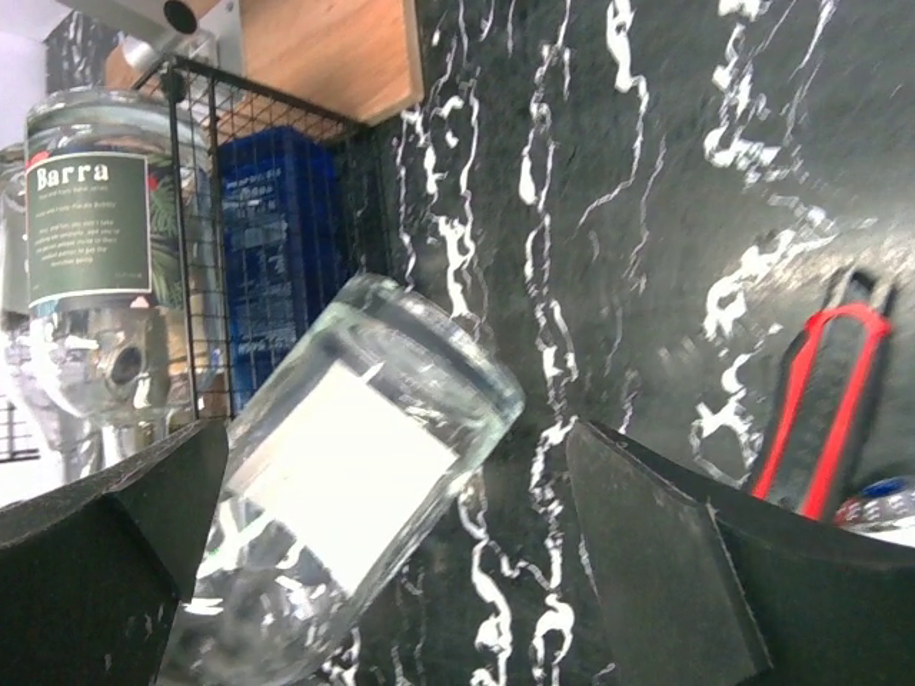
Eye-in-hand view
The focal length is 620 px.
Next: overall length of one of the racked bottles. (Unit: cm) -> 16.8 cm
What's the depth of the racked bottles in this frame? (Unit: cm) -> 29.0 cm
